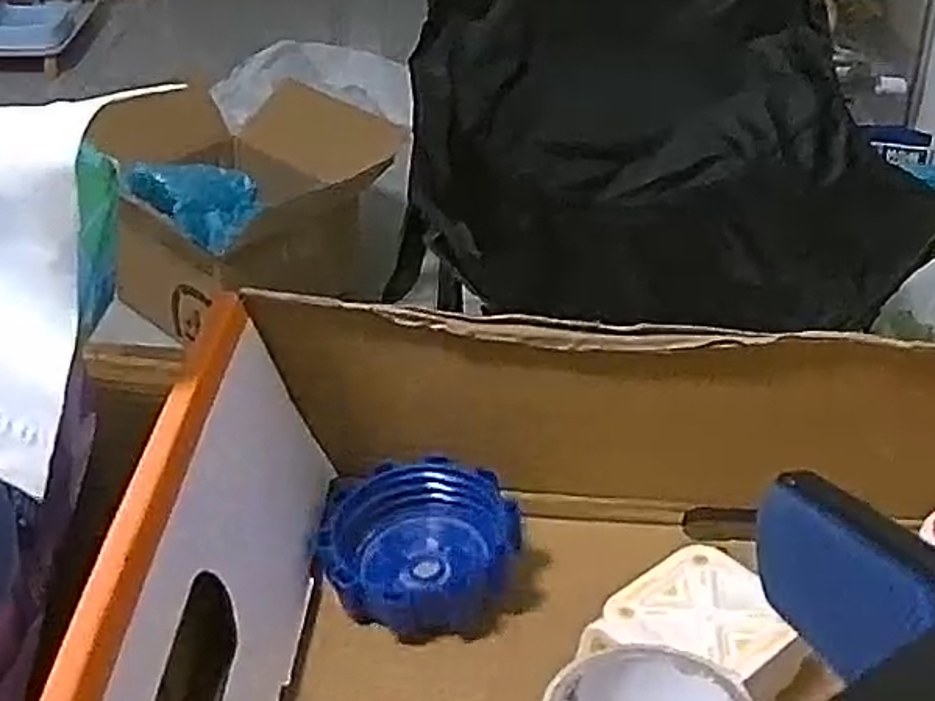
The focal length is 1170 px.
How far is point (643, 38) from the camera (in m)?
1.30
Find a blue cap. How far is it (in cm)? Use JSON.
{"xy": [420, 550], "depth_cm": 29.3}
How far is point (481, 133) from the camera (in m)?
1.25
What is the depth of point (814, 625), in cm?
11.6
